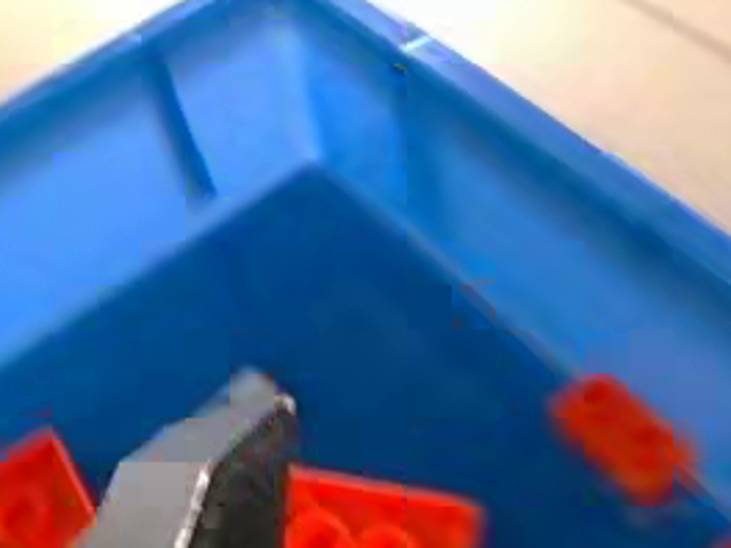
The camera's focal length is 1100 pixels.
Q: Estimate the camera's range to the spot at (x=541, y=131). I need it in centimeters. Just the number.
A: 21.3
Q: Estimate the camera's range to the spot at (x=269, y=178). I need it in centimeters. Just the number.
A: 30.4
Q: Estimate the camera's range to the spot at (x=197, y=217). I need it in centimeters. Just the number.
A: 29.8
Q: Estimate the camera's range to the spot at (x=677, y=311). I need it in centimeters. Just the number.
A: 19.5
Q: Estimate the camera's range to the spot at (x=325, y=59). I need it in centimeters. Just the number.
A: 27.7
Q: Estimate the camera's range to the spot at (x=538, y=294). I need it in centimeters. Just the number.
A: 23.9
